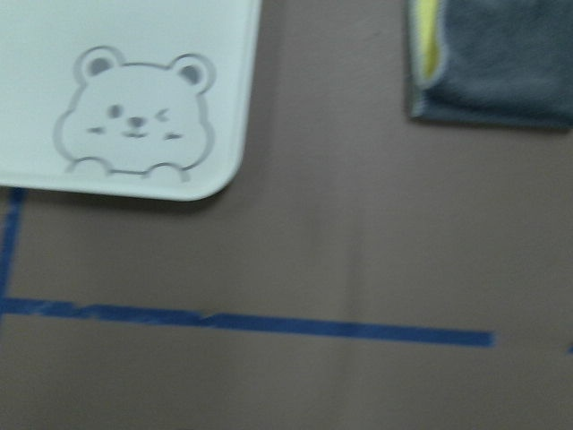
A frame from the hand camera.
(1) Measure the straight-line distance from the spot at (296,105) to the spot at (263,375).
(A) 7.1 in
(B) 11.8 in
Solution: A
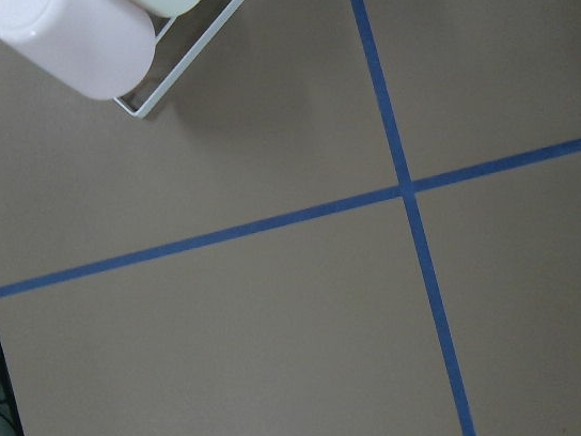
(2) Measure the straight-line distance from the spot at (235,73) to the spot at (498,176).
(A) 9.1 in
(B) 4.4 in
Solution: A
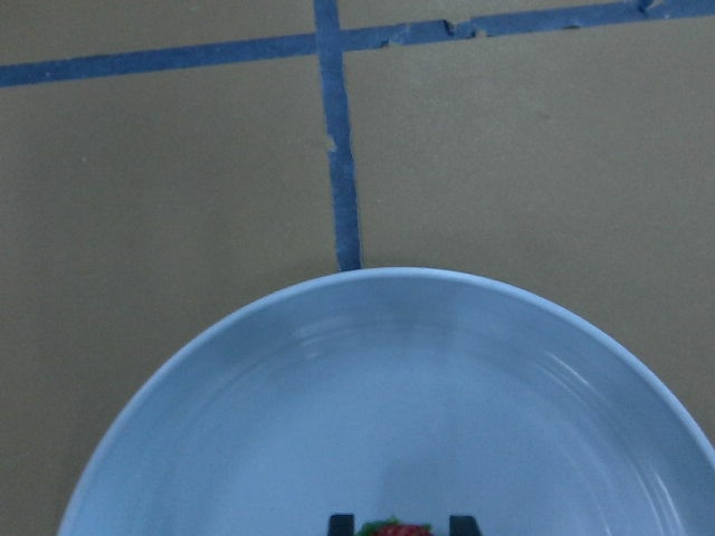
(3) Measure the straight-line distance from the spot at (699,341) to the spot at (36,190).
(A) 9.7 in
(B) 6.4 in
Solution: A
